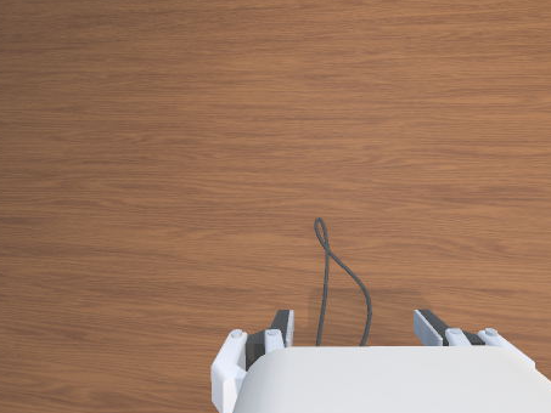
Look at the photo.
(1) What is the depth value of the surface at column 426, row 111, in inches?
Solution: 19.5 inches or so.
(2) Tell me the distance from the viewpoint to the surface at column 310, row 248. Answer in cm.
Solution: Approximately 45.9 centimetres.
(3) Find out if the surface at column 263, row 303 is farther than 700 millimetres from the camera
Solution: no
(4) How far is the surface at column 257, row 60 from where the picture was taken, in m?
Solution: Roughly 0.617 metres from the viewpoint.
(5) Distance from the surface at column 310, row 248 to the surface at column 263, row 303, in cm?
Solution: About 10.5 centimetres.
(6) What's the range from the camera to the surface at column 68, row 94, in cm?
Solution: Estimated at 69.2 centimetres.
